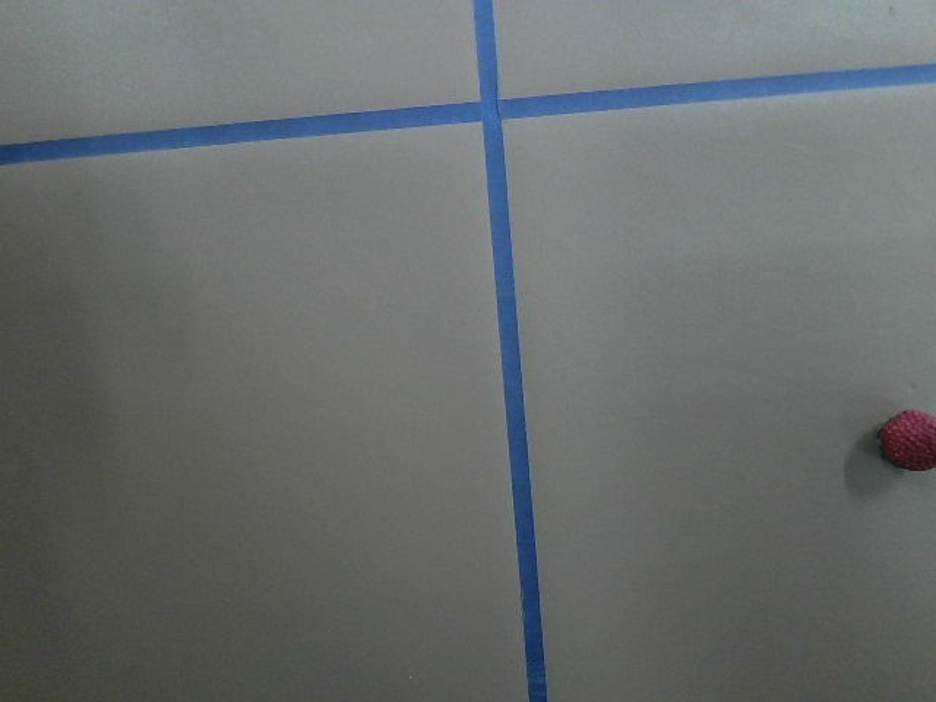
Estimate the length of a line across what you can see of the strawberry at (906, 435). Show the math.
Actual size: about 2.9 cm
Edge pixels: (906, 410), (906, 470)
Size in pixels = 470 - 410 = 60 px
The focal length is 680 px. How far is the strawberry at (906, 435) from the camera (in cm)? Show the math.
Depth = focal length * actual size / size in pixels = 680 * 2.9 / 60 = 32.9 cm
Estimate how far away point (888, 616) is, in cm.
35.8
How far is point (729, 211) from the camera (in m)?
0.346
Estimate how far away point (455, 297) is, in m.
0.350
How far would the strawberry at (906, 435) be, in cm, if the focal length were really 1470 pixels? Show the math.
Depth = focal length * actual size / size in pixels = 1470 * 2.9 / 60 = 71.0 cm
